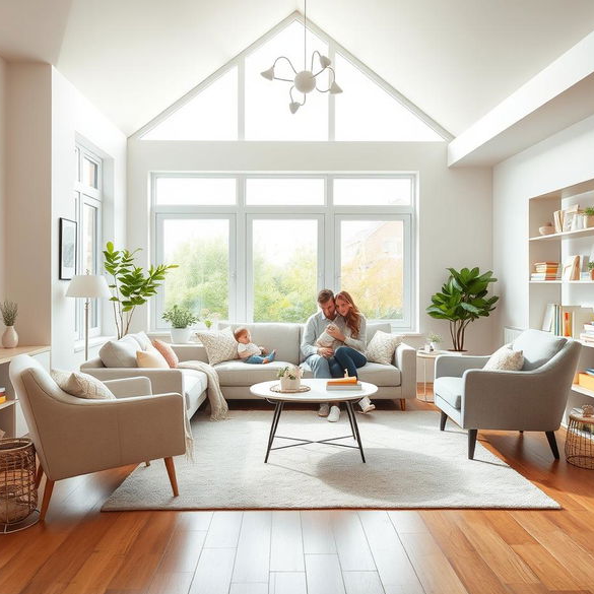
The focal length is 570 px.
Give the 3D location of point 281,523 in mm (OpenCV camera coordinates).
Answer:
(-74, 1095, 2778)

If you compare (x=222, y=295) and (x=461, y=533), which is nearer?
(x=461, y=533)

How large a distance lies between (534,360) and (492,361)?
0.28m

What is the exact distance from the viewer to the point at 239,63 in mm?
6512

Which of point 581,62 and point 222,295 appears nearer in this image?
point 581,62

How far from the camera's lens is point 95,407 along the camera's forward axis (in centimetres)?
289

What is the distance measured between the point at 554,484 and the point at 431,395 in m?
2.68

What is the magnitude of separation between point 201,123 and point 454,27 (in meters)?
3.03

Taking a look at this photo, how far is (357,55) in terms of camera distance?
6.34 metres

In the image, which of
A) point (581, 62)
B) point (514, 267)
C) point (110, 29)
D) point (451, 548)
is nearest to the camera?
point (451, 548)

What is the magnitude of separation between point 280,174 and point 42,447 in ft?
15.2

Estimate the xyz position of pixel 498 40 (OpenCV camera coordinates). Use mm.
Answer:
(1596, -2040, 4535)

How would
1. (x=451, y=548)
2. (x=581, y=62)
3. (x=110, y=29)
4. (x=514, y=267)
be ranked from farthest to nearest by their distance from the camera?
(x=514, y=267), (x=110, y=29), (x=581, y=62), (x=451, y=548)

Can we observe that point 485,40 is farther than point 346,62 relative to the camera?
No

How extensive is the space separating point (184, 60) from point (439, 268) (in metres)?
3.58

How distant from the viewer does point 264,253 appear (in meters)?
6.77

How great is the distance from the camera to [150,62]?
5.31 m

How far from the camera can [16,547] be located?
252cm

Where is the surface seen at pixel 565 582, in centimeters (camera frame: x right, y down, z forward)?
(104, 110, 223)

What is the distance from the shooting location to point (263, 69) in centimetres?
647

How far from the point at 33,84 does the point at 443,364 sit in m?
3.99

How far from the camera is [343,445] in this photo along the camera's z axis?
3.97 meters

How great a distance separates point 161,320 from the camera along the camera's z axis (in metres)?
6.75
